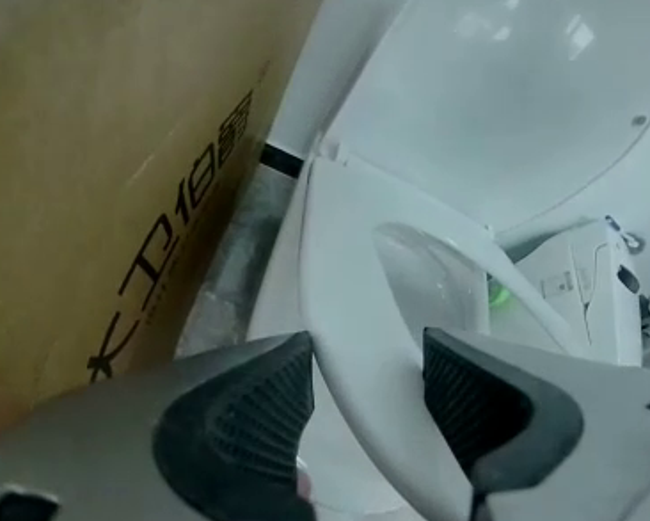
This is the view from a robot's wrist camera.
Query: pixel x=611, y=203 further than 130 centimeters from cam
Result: Nope
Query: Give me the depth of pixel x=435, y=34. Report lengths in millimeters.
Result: Roughly 177 millimeters.
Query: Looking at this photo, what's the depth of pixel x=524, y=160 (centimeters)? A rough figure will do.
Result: Estimated at 28 centimeters.
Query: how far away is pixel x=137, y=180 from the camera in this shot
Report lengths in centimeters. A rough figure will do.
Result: It's 14 centimeters away.
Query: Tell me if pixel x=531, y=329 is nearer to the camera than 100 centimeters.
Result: Yep
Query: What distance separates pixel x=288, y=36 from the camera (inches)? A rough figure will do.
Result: Looks like 11 inches.
